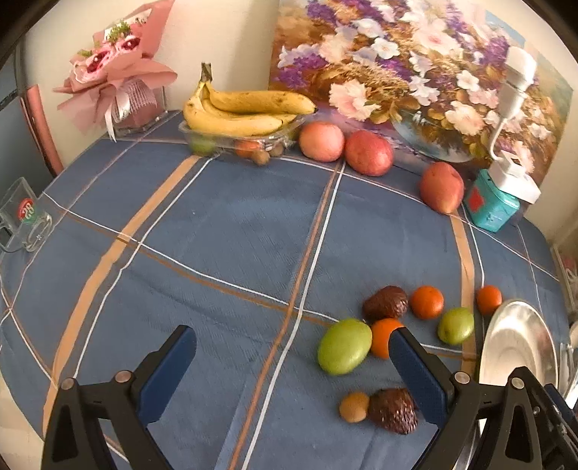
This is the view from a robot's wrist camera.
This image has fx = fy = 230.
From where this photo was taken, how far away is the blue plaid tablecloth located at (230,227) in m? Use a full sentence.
In this image, the depth of the blue plaid tablecloth located at (230,227) is roughly 0.261 m.
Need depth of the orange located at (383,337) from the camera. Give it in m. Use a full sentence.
The orange located at (383,337) is at a depth of 0.169 m.
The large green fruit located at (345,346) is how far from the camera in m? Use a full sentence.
The camera sees the large green fruit located at (345,346) at a depth of 0.157 m.
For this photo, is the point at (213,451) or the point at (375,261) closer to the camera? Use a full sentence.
Of the point at (213,451) and the point at (375,261), the one in front from the camera's view is the point at (213,451).
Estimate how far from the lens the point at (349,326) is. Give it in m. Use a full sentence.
Relative to the camera, the point at (349,326) sits at a depth of 0.168 m.
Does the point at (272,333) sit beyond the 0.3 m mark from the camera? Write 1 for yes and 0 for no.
0
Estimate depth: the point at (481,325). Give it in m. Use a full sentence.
Measured from the camera, the point at (481,325) is 0.197 m away.
